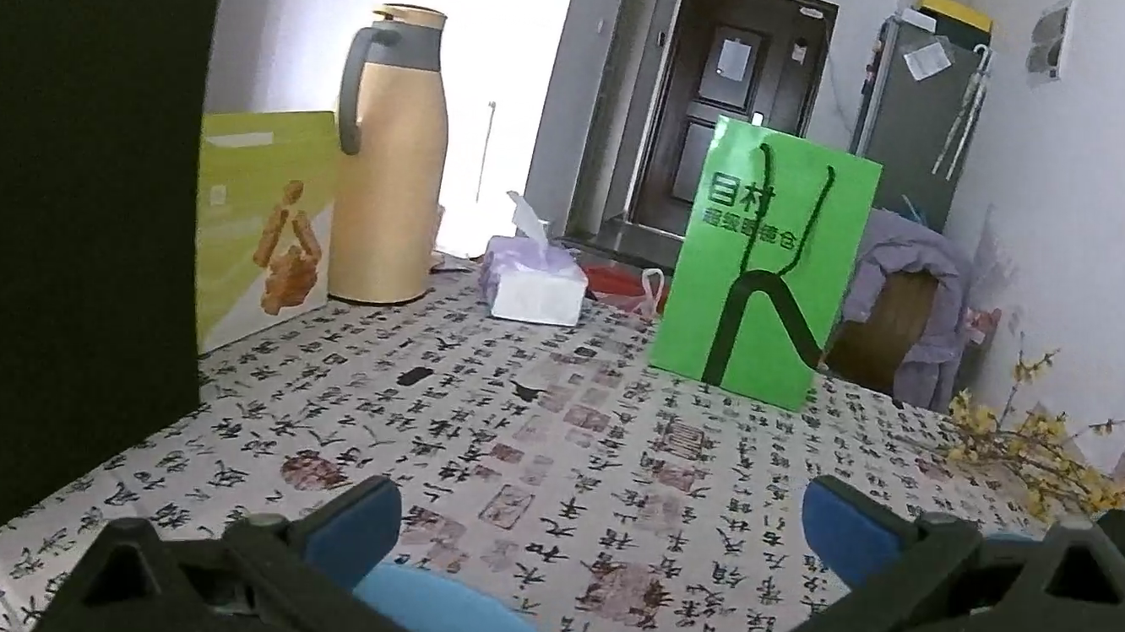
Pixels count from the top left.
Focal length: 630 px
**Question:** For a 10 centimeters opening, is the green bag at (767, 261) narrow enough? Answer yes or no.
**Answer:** no

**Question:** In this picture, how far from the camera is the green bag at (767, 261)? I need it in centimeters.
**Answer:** Depth: 64.6 centimeters.

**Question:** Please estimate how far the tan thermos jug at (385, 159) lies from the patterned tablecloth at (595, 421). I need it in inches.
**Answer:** 13.5 inches or so.

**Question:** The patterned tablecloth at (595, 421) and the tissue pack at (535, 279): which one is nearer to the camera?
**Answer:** Going with the patterned tablecloth.

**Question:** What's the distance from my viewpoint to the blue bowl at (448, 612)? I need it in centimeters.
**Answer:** Roughly 24.3 centimeters from the viewpoint.

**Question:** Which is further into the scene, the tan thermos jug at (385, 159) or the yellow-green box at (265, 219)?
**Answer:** That's the tan thermos jug.

